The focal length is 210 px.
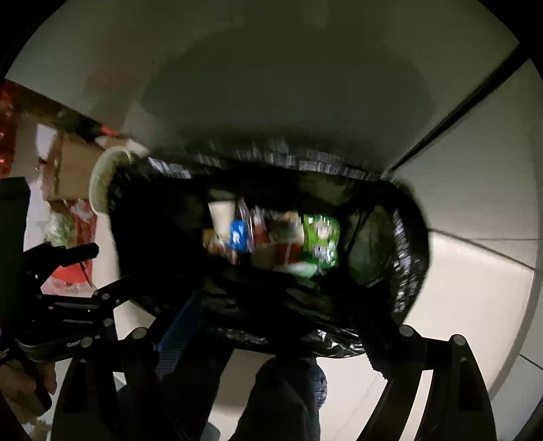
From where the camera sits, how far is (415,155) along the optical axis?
0.155 metres

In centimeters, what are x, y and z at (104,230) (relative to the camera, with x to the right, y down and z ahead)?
(-61.7, -1.8, 57.6)

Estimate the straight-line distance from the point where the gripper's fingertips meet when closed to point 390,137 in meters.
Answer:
0.157

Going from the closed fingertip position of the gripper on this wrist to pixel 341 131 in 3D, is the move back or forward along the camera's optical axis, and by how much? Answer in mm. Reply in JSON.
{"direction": "forward", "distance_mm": 32}

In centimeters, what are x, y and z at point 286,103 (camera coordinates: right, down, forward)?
(1.0, -10.3, 13.9)

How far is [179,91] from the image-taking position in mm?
132

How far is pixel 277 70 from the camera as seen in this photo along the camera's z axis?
0.100m

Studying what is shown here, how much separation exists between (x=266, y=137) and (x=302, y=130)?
0.047 metres

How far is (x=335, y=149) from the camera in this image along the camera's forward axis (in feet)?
0.659

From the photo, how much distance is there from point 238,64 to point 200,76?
3.4cm

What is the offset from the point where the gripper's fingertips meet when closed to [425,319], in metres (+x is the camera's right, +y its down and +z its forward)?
(0.430, 0.201, 0.312)

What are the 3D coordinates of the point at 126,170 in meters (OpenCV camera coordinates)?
(-0.212, -0.095, 0.237)

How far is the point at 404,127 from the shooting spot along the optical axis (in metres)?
0.121

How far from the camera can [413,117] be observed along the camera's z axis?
0.345 feet

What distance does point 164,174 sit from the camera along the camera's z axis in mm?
238

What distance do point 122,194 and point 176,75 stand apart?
0.710ft

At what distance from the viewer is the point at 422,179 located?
199 mm

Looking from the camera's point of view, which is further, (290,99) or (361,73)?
(290,99)

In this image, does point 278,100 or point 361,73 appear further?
point 278,100

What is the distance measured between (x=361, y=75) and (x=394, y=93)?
25 mm

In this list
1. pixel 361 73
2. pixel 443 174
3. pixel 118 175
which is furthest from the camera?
pixel 118 175

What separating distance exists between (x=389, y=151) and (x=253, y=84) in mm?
138

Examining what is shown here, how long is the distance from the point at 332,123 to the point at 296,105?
3.6 centimetres

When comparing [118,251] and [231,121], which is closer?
[231,121]

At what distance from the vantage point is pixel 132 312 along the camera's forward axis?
571 millimetres

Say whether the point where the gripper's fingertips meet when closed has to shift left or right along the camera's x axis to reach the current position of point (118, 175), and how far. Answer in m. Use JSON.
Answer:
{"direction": "left", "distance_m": 0.229}

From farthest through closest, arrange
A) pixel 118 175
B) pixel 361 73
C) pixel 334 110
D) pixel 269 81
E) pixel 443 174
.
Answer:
pixel 118 175 → pixel 443 174 → pixel 334 110 → pixel 269 81 → pixel 361 73
